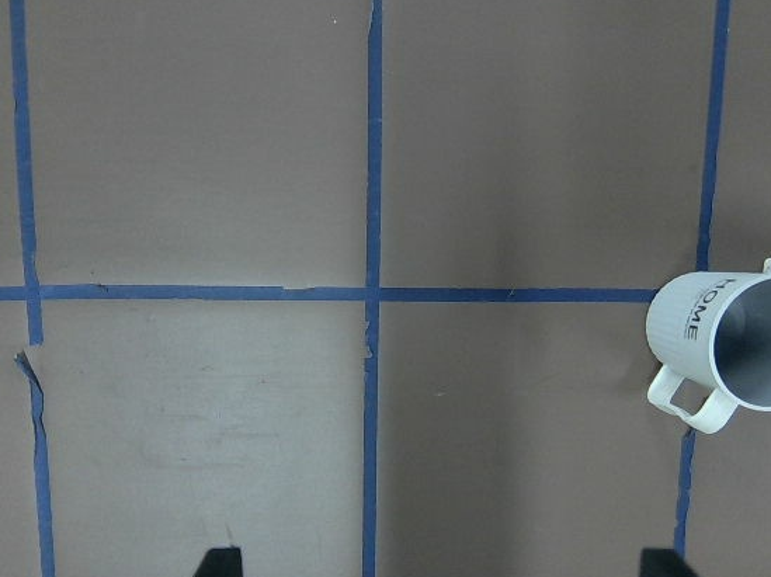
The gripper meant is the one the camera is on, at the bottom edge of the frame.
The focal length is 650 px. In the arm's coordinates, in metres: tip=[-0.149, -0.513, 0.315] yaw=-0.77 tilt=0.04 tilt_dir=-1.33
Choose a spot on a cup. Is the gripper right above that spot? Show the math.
Cup: at (739, 343)
Spot straight below the gripper: (389, 356)
Gap right in the picture ≈ 0.254 m
Gap up in the picture ≈ 0.007 m
Picture right, in the arm's axes = (cos(yaw), sin(yaw)) = (cos(-0.77), sin(-0.77)) = (0.718, -0.696)
Picture up, in the arm's axes = (-sin(yaw), cos(yaw)) = (0.696, 0.718)
Move = gap right × picture right + gap up × picture up = 0.254 × (0.718, -0.696) + 0.007 × (0.696, 0.718) = (0.187, -0.172) m
New position = tip + move = (-0.149, -0.513) + (0.187, -0.172) = (0.038, -0.685) m
Length of the move = √(0.187² + (-0.172)²) = 0.254 m
Lined up (within 0.02 m)? 0.254 ≥ 0.02, so no
